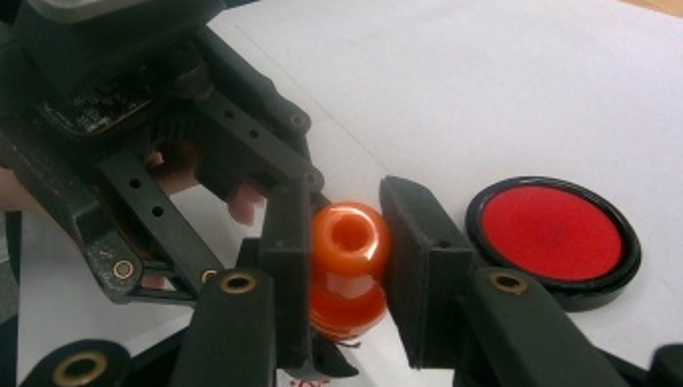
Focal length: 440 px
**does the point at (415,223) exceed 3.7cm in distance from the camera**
yes

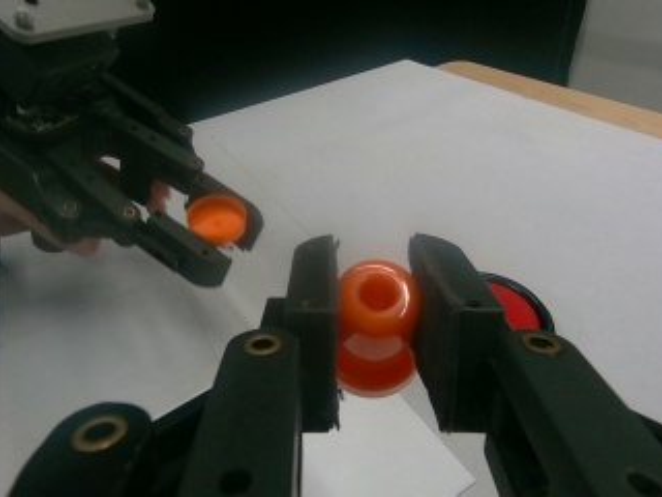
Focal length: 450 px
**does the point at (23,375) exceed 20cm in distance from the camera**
yes

